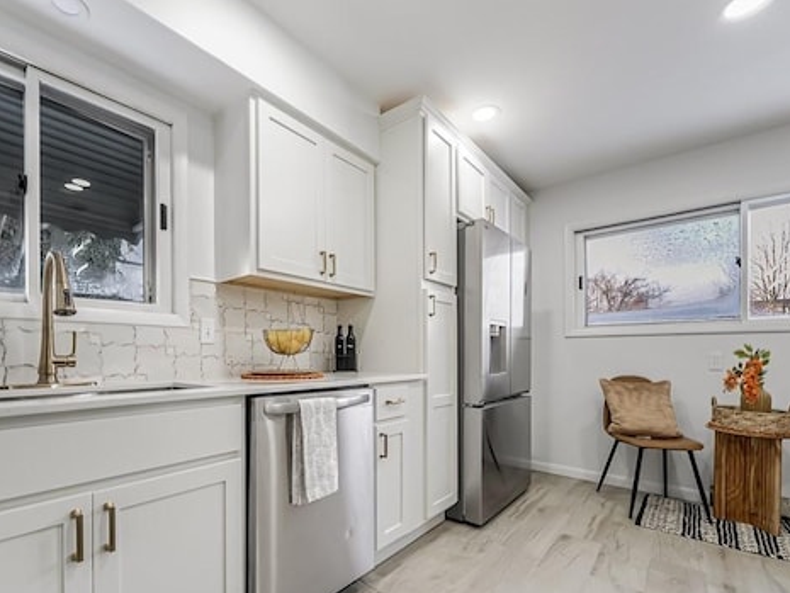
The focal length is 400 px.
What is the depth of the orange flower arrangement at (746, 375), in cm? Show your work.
Opposite edges: (747, 343), (748, 406)
Physical size: about 36.6 cm
Size in the image = sqrt((748 - 747)^2 + (406 - 343)^2) = 63 px
Distance from the camera = focal length * physical size / size in the image = 400 * 36.6 / 63 = 232.4 cm
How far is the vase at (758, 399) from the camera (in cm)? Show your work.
Opposite edges: (739, 400), (772, 401)
Physical size: about 18.6 cm
Size in the image = sqrt((772 - 739)^2 + (401 - 400)^2) = 33 px
Distance from the camera = focal length * physical size / size in the image = 400 * 18.6 / 33 = 225.5 cm
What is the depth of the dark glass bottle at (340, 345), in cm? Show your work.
Opposite edges: (339, 324), (340, 371)
Physical size: about 29.3 cm
Size in the image = sqrt((340 - 339)^2 + (371 - 324)^2) = 47 px
Distance from the camera = focal length * physical size / size in the image = 400 * 29.3 / 47 = 249.4 cm
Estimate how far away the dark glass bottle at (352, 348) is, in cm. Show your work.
Opposite edges: (350, 324), (352, 371)
Physical size: about 29.4 cm
Size in the image = sqrt((352 - 350)^2 + (371 - 324)^2) = 47 px
Distance from the camera = focal length * physical size / size in the image = 400 * 29.4 / 47 = 250.2 cm
